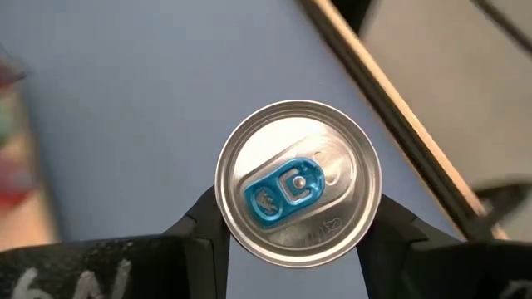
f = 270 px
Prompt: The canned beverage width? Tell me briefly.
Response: 2.1 inches wide.

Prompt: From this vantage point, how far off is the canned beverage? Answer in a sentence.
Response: The canned beverage sits about 3.4 inches away.

